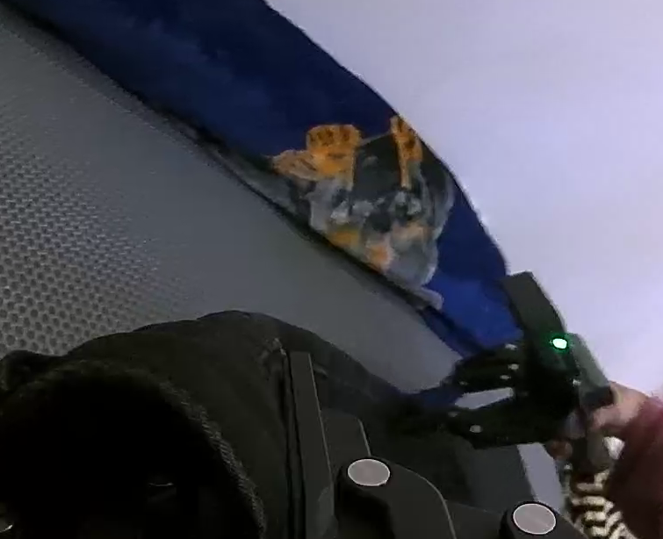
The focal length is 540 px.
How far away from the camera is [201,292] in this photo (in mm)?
328

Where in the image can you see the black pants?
(116,436)

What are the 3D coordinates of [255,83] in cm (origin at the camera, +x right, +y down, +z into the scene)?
(-5.2, -13.0, 36.2)

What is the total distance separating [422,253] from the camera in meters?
0.534

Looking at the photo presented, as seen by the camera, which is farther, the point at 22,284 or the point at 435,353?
the point at 435,353

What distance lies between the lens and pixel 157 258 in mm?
307

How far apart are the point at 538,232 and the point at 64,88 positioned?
623 mm

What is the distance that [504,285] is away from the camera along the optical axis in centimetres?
41.1

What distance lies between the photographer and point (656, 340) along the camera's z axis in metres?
1.108

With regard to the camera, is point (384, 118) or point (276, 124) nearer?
point (276, 124)

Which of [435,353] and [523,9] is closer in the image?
[523,9]

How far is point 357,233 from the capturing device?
497 millimetres

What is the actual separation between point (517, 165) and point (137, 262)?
0.482 meters

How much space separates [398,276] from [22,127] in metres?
0.381

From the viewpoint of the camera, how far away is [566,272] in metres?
0.807

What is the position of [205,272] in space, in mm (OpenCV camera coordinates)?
(-80, 2, 341)

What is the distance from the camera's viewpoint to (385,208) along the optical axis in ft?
1.615

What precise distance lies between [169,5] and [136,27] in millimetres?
25
